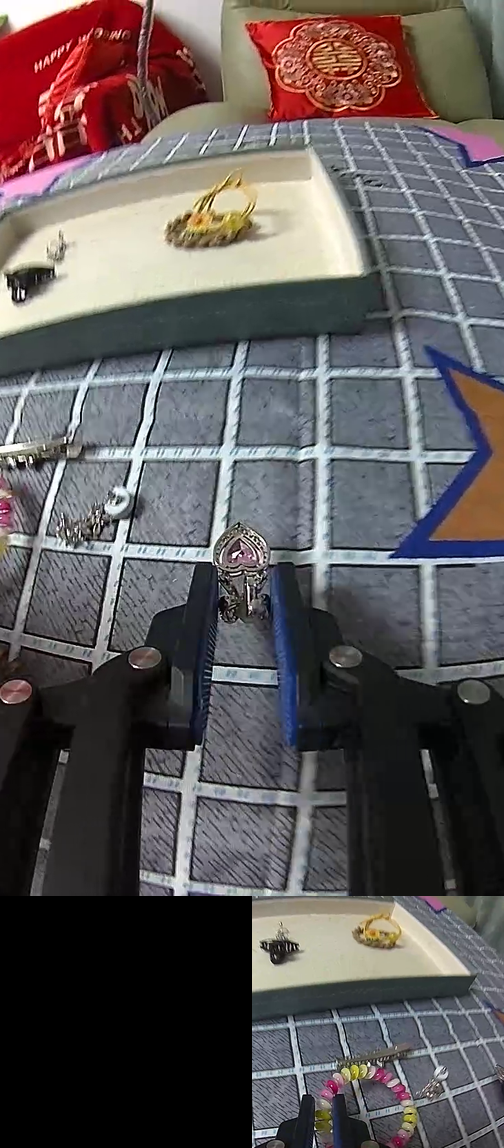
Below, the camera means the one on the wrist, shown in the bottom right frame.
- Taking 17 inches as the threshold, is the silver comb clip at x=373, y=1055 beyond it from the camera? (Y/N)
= N
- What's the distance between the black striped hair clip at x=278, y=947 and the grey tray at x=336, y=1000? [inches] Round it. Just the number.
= 4
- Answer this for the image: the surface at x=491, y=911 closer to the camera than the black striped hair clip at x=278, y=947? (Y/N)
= N
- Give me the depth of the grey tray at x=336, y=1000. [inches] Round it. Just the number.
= 8
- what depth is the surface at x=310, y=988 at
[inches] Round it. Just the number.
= 7
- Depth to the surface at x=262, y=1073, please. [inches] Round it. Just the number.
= 6
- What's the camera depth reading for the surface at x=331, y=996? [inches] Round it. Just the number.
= 7
